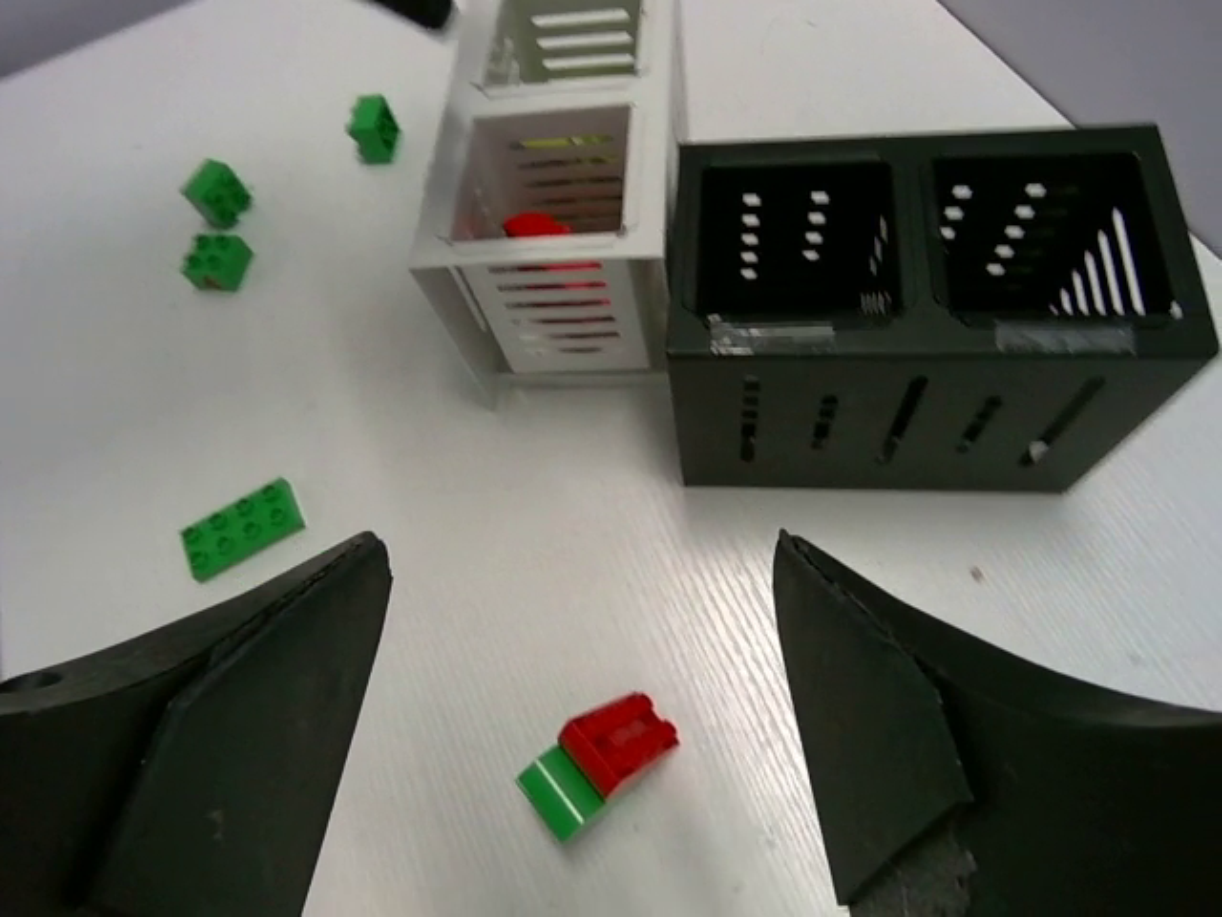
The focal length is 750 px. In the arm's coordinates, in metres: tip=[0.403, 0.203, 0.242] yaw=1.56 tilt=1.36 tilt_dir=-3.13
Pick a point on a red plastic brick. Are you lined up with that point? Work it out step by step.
Red plastic brick: pixel (621, 736)
Where the gripper would land if it went straight down: (649, 716)
Offset right in the image: about -0.011 m
Offset up in the image: about -0.011 m
Image right, in the arm's axes = (cos(yaw), sin(yaw)) = (cos(1.56), sin(1.56)) = (0.011, 1.000)
Image up, in the arm's axes = (-sin(yaw), cos(yaw)) = (-1.000, 0.011)
Move = offset right * image right + offset up * image up = -0.011 * (0.011, 1.000) + (-0.011) * (-1.000, 0.011) = (0.011, -0.011) m
Target = tip + move = (0.403, 0.203) + (0.011, -0.011) = (0.414, 0.192) m
Distance to move = sqrt(0.011^2 + (-0.011)^2) = 0.016 m
Lined up (within 0.02 m)? 0.016 < 0.02, so yes
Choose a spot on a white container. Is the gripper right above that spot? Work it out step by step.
White container: pixel (566, 119)
Where the gripper would land if it went straight down: (649, 716)
Offset right in the image: about -0.026 m
Offset up in the image: about 0.244 m
Image right, in the arm's axes = (cos(yaw), sin(yaw)) = (cos(1.56), sin(1.56)) = (0.011, 1.000)
Image up, in the arm's axes = (-sin(yaw), cos(yaw)) = (-1.000, 0.011)
Move = offset right * image right + offset up * image up = -0.026 * (0.011, 1.000) + 0.244 * (-1.000, 0.011) = (-0.244, -0.023) m
Target = tip + move = (0.403, 0.203) + (-0.244, -0.023) = (0.159, 0.180) m
Distance to move = sqrt((-0.244)^2 + (-0.023)^2) = 0.245 m
Lined up (within 0.02 m)? 0.245 >= 0.02, so no
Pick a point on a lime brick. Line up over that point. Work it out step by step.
Lime brick: pixel (264, 516)
Where the gripper would land if it went straight down: (649, 716)
Offset right in the image: about -0.211 m
Offset up in the image: about 0.109 m
Image right, in the arm's axes = (cos(yaw), sin(yaw)) = (cos(1.56), sin(1.56)) = (0.011, 1.000)
Image up, in the arm's axes = (-sin(yaw), cos(yaw)) = (-1.000, 0.011)
Move = offset right * image right + offset up * image up = -0.211 * (0.011, 1.000) + 0.109 * (-1.000, 0.011) = (-0.111, -0.210) m
Target = tip + move = (0.403, 0.203) + (-0.111, -0.210) = (0.292, -0.007) m
Distance to move = sqrt((-0.111)^2 + (-0.210)^2) = 0.238 m
Lined up to begin with (within 0.02 m)? 0.238 >= 0.02, so no
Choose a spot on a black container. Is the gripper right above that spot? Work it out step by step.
Black container: pixel (944, 310)
Where the gripper would land if it went straight down: (649, 716)
Offset right in the image: about 0.117 m
Offset up in the image: about 0.120 m
Image right, in the arm's axes = (cos(yaw), sin(yaw)) = (cos(1.56), sin(1.56)) = (0.011, 1.000)
Image up, in the arm's axes = (-sin(yaw), cos(yaw)) = (-1.000, 0.011)
Move = offset right * image right + offset up * image up = 0.117 * (0.011, 1.000) + 0.120 * (-1.000, 0.011) = (-0.119, 0.118) m
Target = tip + move = (0.403, 0.203) + (-0.119, 0.118) = (0.284, 0.321) m
Distance to move = sqrt((-0.119)^2 + 0.118^2) = 0.168 m
Lined up (within 0.02 m)? 0.168 >= 0.02, so no
